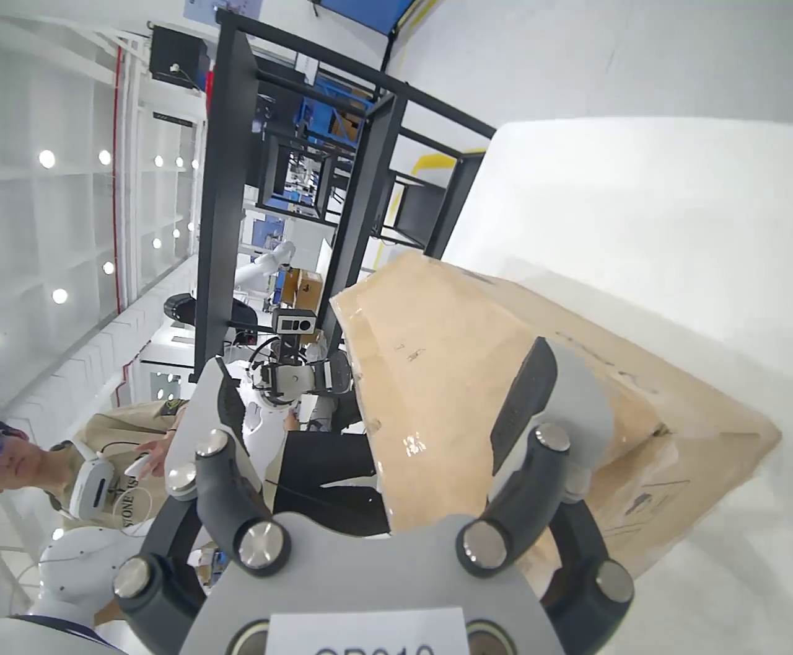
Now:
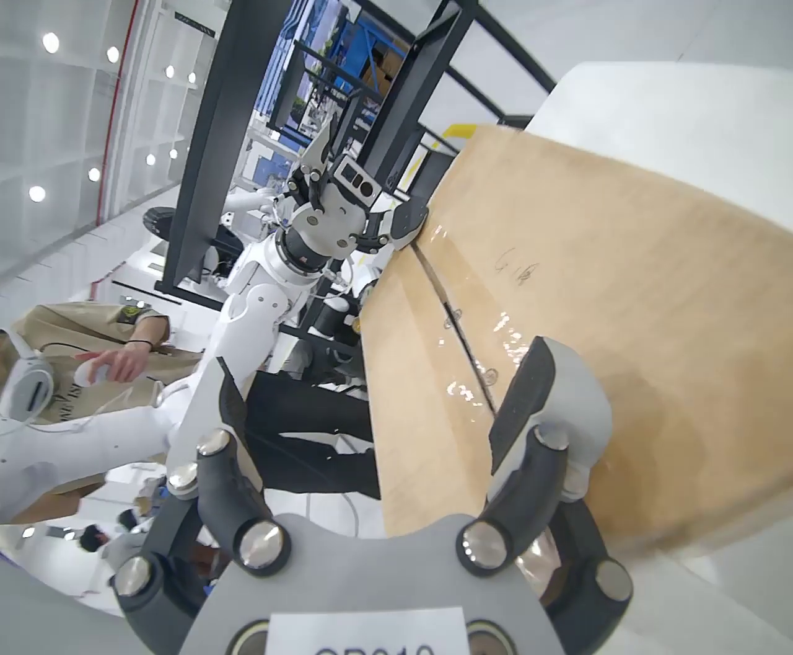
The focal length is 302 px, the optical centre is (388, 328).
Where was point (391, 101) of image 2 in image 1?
[358, 169]
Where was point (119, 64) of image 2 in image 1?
[112, 165]
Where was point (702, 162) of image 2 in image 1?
[609, 217]
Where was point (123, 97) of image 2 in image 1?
[121, 192]
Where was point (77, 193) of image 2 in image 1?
[96, 287]
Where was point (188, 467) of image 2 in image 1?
on the gripper
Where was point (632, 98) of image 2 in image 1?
[550, 158]
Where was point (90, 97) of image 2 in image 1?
[91, 200]
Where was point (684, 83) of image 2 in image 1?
[588, 142]
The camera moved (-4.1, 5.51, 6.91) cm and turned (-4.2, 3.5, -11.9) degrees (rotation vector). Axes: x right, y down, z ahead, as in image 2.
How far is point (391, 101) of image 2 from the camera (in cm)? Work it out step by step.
Match in image 1: (358, 169)
Lens distortion: too large to triangulate
Estimated depth ≈ 75.8 cm
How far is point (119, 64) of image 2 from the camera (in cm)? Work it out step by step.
Match in image 1: (112, 165)
Lens distortion: too large to triangulate
Estimated depth ≈ 294.0 cm
